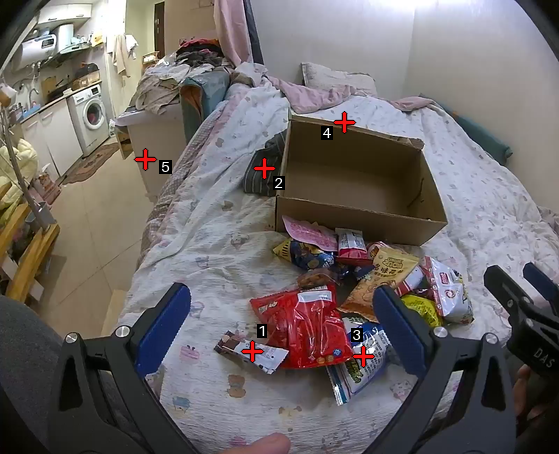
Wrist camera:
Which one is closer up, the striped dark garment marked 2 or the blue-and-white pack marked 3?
The blue-and-white pack.
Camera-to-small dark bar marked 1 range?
18 centimeters.
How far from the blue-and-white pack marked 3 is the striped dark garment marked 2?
37 centimeters.
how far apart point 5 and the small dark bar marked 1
96 centimeters.
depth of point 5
81 centimeters.
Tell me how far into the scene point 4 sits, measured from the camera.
74 centimeters.
